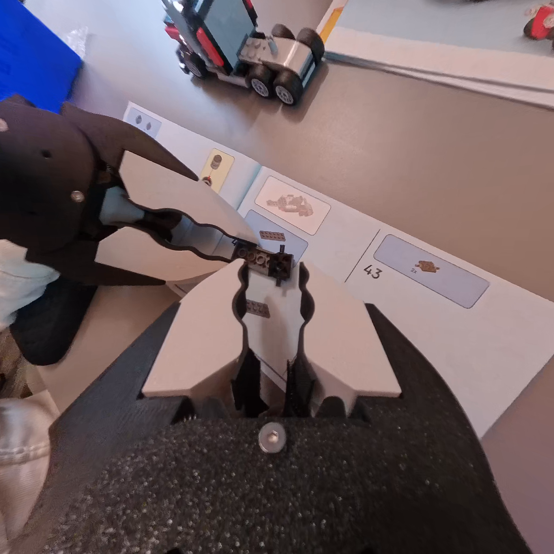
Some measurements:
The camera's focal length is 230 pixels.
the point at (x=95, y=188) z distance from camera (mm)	132
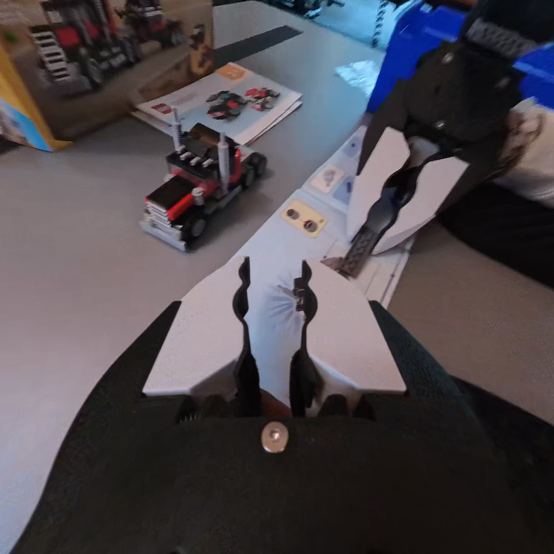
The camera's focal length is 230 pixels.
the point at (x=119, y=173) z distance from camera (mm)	215
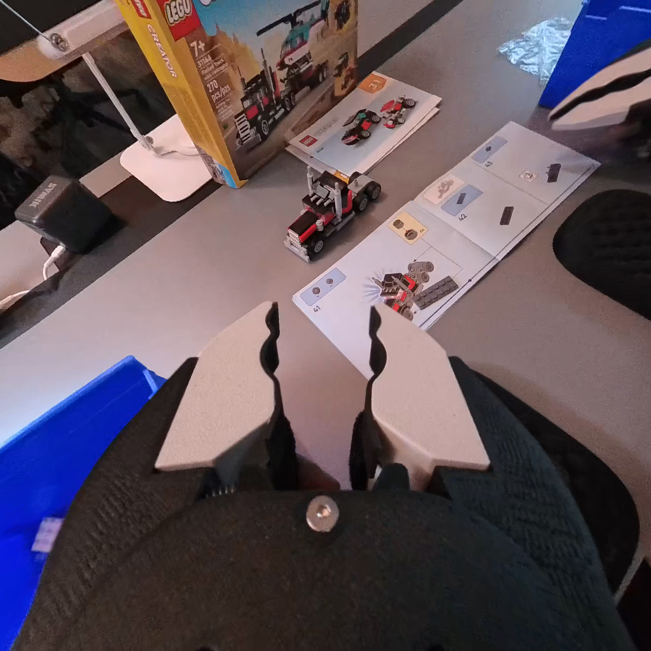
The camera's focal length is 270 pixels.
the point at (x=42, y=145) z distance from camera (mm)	1669
